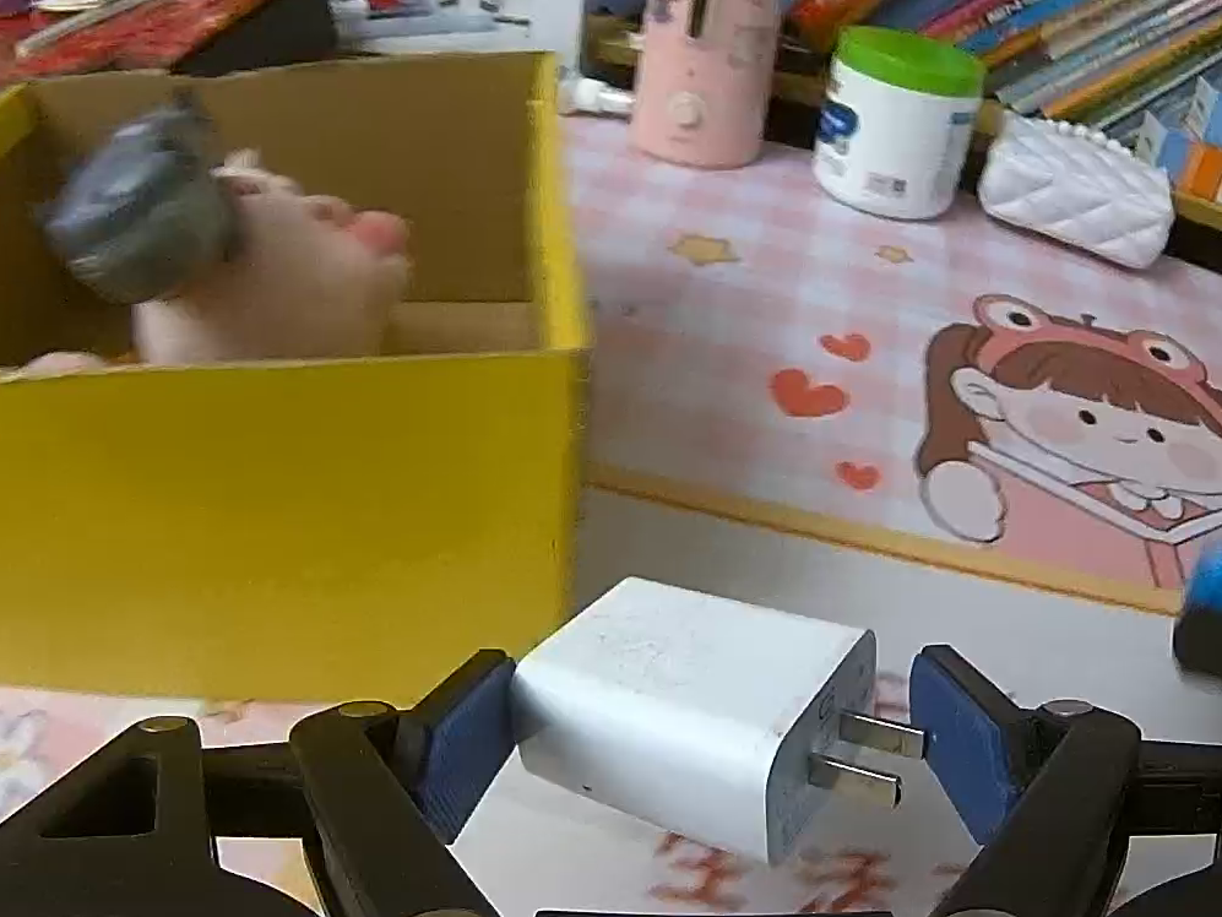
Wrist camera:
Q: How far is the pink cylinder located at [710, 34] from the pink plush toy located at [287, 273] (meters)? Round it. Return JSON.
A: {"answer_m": 0.35}
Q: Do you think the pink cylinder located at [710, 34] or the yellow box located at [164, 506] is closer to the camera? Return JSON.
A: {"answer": "yellow box"}
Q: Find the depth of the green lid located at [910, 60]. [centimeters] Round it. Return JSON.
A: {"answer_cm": 50}
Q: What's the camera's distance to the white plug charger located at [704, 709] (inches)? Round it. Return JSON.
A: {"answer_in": 5}
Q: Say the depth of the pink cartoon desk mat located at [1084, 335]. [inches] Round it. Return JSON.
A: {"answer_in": 18}
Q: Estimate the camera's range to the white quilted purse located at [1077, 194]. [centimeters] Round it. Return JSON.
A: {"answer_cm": 52}
